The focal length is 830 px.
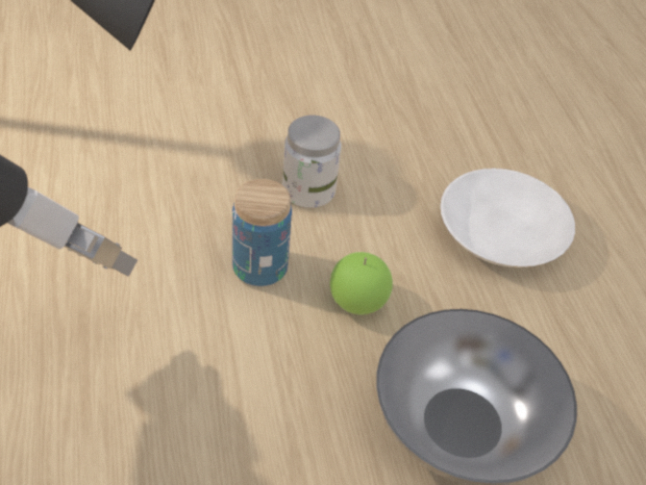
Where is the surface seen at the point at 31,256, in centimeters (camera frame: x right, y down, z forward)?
(-33.0, 1.6, 93.6)

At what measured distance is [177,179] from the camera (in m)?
1.037

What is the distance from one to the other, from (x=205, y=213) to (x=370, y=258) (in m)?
0.228

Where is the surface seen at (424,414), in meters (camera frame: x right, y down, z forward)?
(0.101, 0.172, 0.837)

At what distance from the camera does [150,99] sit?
1.136 meters

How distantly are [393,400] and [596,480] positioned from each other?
208mm

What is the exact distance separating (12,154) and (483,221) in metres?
0.594

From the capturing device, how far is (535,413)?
0.828 metres

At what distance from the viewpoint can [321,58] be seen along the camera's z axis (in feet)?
4.033

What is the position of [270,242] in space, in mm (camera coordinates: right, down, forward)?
(-55, -1, 875)

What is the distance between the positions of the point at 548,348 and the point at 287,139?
1.226 feet

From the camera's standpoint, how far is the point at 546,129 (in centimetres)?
115.9

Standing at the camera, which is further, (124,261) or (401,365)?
(401,365)

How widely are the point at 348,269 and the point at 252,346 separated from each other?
0.130 metres

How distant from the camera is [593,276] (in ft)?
3.230

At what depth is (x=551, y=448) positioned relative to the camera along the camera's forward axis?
778 millimetres

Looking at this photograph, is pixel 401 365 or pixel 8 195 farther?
pixel 401 365

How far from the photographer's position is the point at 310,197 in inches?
39.45

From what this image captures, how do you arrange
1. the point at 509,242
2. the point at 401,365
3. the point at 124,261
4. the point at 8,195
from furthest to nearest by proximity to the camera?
the point at 509,242
the point at 401,365
the point at 124,261
the point at 8,195

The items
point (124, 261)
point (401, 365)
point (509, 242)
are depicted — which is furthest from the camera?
point (509, 242)

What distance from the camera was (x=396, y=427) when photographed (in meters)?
0.794

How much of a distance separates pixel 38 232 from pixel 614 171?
75.9cm
